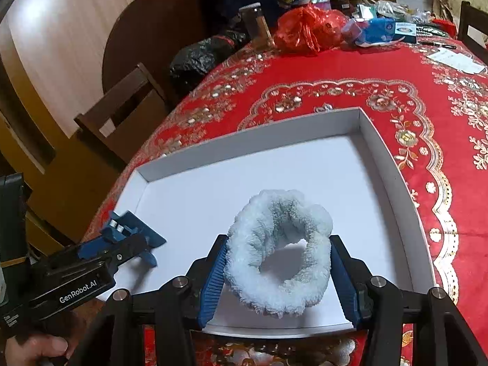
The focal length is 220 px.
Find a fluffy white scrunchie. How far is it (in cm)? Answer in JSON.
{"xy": [275, 218], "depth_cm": 13.2}
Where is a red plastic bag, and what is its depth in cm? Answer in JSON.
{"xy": [308, 29], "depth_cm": 45.0}
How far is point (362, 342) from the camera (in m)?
0.11
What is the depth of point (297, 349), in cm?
12.1
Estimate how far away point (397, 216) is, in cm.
15.5
